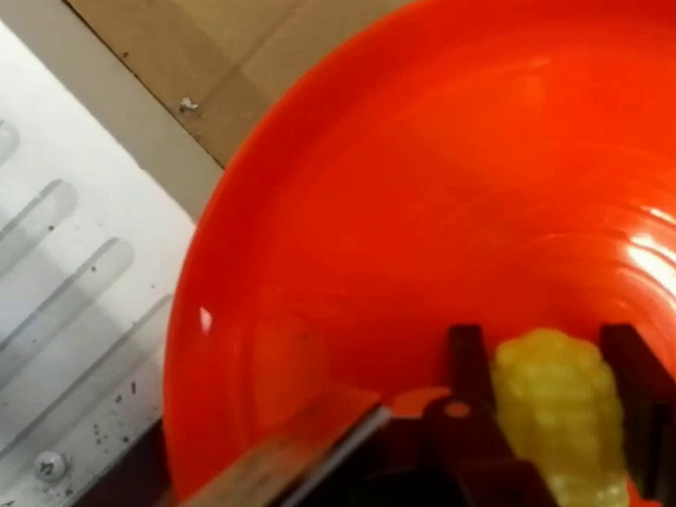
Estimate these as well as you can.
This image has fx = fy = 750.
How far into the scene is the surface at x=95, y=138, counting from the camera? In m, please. 0.186
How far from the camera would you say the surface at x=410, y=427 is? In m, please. 0.127
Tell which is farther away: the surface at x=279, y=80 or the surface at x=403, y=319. surface at x=279, y=80
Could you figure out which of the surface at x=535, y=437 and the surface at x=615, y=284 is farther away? surface at x=615, y=284
